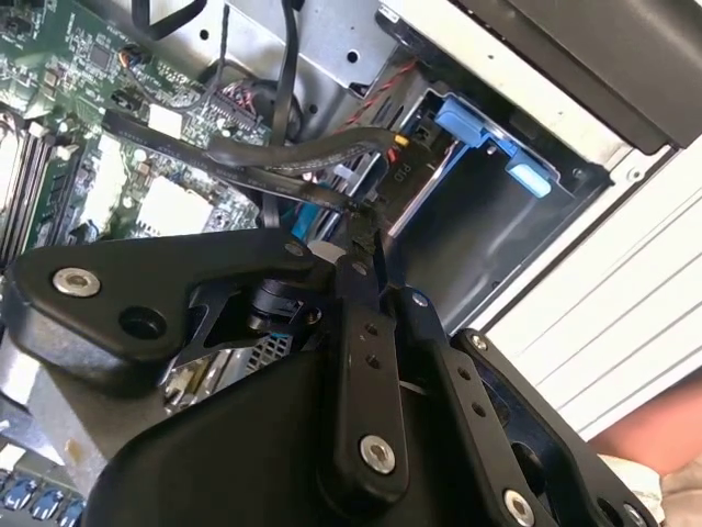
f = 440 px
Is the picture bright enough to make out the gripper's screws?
Yes, the lighting is bright enough to see the screws clearly.
i need the depth for point (466,506)
(Unit: centimeters)
6.6 centimeters
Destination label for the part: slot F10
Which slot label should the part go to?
Slot F10
Seen from the camera, which is farther off, point (568,478) or the point at (495,225)?
the point at (495,225)
Please verify whether the lens is less than 30 centimeters from point (434,144).
yes
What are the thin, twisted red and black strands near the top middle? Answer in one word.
wires
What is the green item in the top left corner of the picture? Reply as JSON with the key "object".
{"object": "circuit board"}
Looking at this photo, what's the depth of point (211,93)? (Unit: centimeters)
28.0 centimeters
